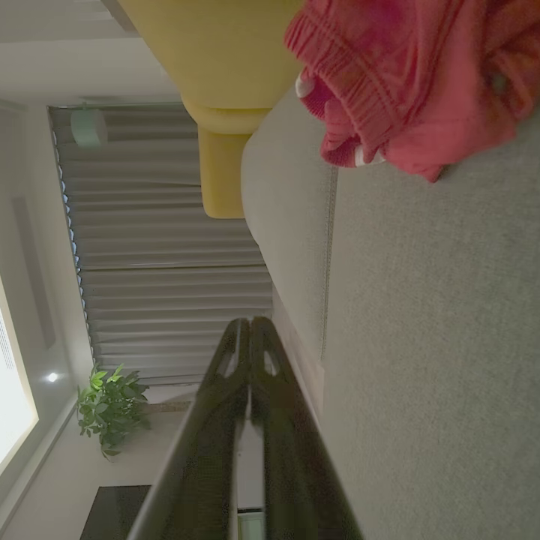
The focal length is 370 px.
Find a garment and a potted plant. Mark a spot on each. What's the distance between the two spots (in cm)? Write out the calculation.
Garment: at (419, 82), depth ~ 13.6 cm
Potted plant: at (110, 406), depth ~ 335.9 cm
Offset in the image plane ~ 167.2 cm
Depth offset = 335.9 - 13.6 = 322.3 cm
Total distance = sqrt(offset in the image plane**2 + depth offset**2) = sqrt(167.2**2 + 322.3**2) = 363.1 cm
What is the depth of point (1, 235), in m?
3.029
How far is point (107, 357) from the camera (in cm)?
419.6
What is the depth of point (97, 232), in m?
3.682
